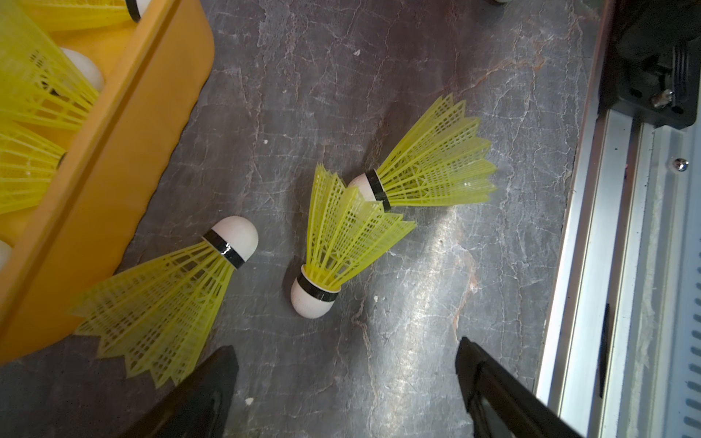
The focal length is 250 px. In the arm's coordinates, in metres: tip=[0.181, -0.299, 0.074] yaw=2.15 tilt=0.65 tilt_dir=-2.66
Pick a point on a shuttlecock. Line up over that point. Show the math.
Shuttlecock: pixel (149, 311)
Where the gripper would land: (340, 319)
Offset right in the image ≈ -0.084 m
Offset up in the image ≈ 0.014 m
Image right, in the arm's axes = (cos(yaw), sin(yaw)) = (cos(2.15), sin(2.15)) = (-0.547, 0.837)
Image up, in the arm's axes = (-sin(yaw), cos(yaw)) = (-0.837, -0.547)
Move = offset right × image right + offset up × image up = -0.084 × (-0.547, 0.837) + 0.014 × (-0.837, -0.547) = (0.034, -0.078) m
Target = tip + move = (0.181, -0.299) + (0.034, -0.078) = (0.215, -0.377) m
Length of the move = √(0.034² + (-0.078)²) = 0.085 m
Lined up before moving (within 0.02 m)? 0.085 ≥ 0.02, so no
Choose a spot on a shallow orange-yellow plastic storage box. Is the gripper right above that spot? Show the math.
Shallow orange-yellow plastic storage box: pixel (69, 238)
Where the gripper would land: (340, 319)
Offset right in the image ≈ -0.120 m
Offset up in the image ≈ 0.044 m
Image right, in the arm's axes = (cos(yaw), sin(yaw)) = (cos(2.15), sin(2.15)) = (-0.547, 0.837)
Image up, in the arm's axes = (-sin(yaw), cos(yaw)) = (-0.837, -0.547)
Move = offset right × image right + offset up × image up = -0.120 × (-0.547, 0.837) + 0.044 × (-0.837, -0.547) = (0.029, -0.125) m
Target = tip + move = (0.181, -0.299) + (0.029, -0.125) = (0.210, -0.424) m
Length of the move = √(0.029² + (-0.125)²) = 0.128 m
Lined up (within 0.02 m)? 0.128 ≥ 0.02, so no
